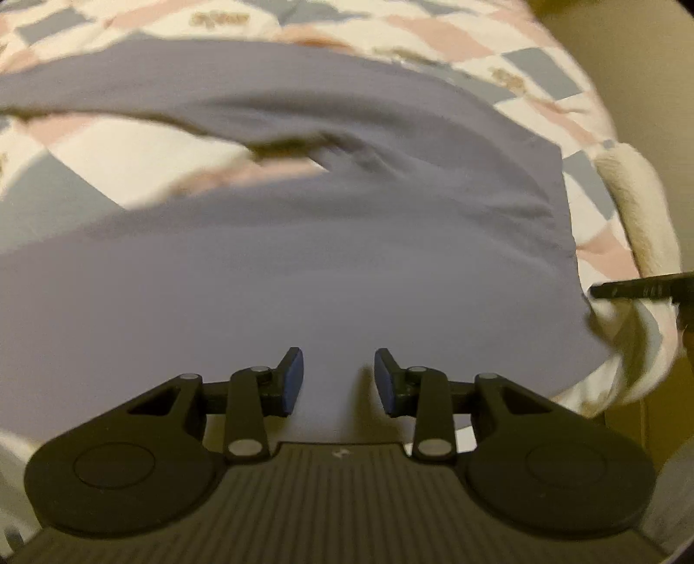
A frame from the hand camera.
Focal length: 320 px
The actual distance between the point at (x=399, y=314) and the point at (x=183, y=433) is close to 16.4 centimetres.
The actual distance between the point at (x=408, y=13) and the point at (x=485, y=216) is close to 44.3 centimetres.
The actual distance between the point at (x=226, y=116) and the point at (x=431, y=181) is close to 18.0 centimetres.
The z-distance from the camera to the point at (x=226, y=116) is 23.6 centimetres.
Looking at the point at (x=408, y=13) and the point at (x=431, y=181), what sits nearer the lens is the point at (x=431, y=181).
